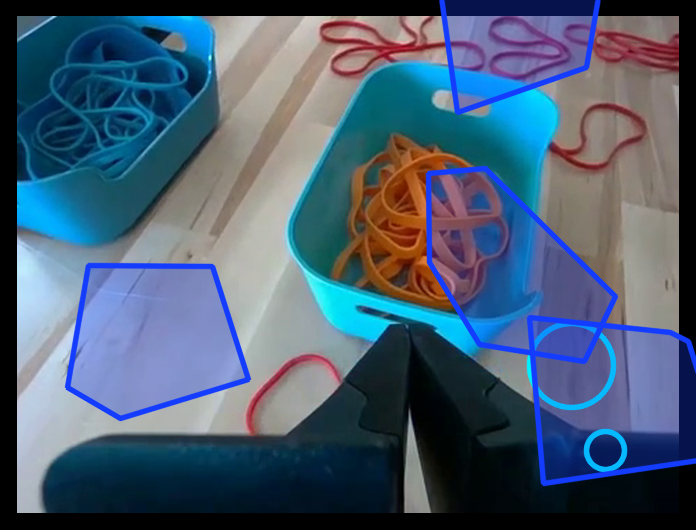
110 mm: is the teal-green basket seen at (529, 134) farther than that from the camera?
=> yes
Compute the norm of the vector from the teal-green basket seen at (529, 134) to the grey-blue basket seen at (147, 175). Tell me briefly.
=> Looks like 211 mm.
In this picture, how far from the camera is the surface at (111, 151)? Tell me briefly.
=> The surface at (111, 151) sits about 242 mm away.
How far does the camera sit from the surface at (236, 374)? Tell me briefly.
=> I'd estimate 209 mm.
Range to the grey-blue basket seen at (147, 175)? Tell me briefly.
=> 249 mm.
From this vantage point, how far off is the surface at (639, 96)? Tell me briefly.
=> Somewhere near 325 mm.
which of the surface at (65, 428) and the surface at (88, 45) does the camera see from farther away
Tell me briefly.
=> Probably the surface at (88, 45).
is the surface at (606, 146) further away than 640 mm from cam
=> no
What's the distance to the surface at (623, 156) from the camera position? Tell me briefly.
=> Depth: 289 mm.
